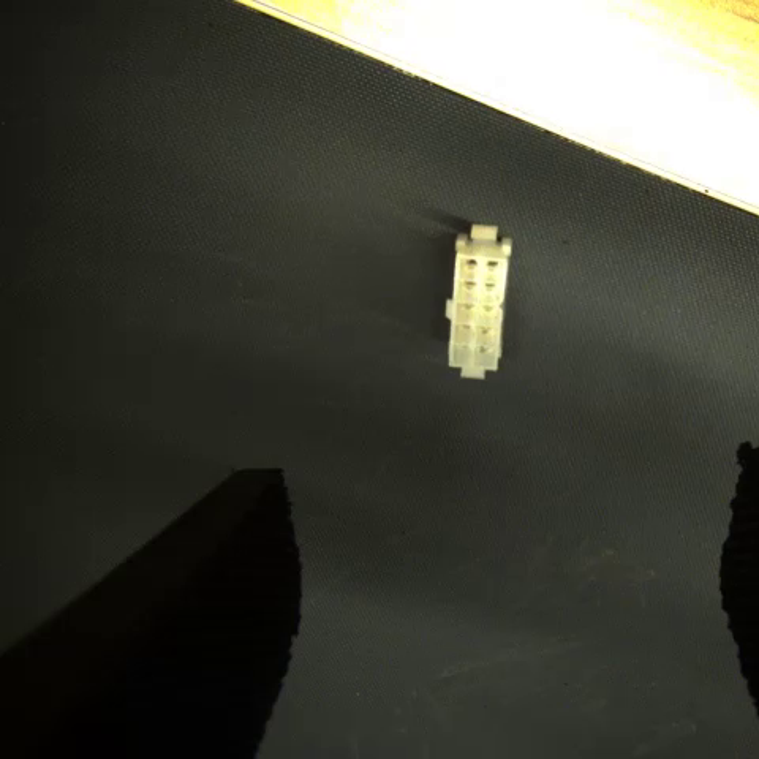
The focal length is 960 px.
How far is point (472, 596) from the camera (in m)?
0.201
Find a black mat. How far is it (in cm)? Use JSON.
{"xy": [190, 237], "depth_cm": 18.2}
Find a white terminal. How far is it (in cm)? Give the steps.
Pixel: (479, 301)
Edges: (468, 376), (484, 225)
Size in pixels = sqrt((484 - 468)**2 + (376 - 225)**2) = 152 px
Physical size ~ 2.9 cm
Distance from the camera = focal length * physical size / size in pixels = 960 * 2.9 / 152 = 18.3 cm
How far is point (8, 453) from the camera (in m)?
0.190
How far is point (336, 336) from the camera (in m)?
0.186
